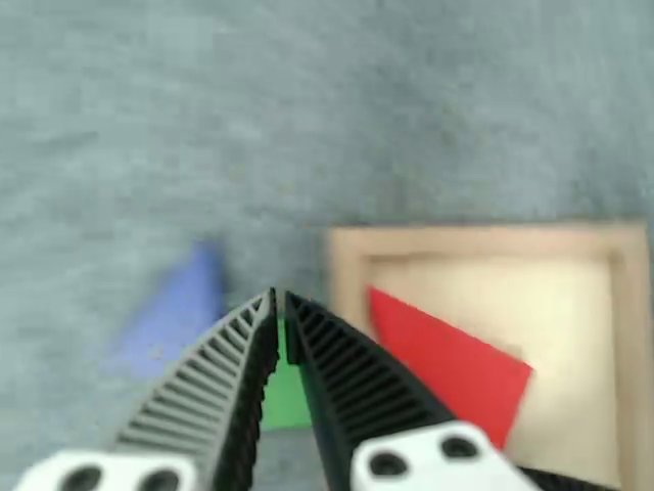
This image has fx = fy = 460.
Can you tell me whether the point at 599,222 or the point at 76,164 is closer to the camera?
I'd say the point at 76,164.
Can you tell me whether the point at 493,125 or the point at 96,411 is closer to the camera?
I'd say the point at 96,411.
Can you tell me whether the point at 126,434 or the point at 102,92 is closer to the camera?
I'd say the point at 126,434.
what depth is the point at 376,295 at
I'd say 16.1 cm.
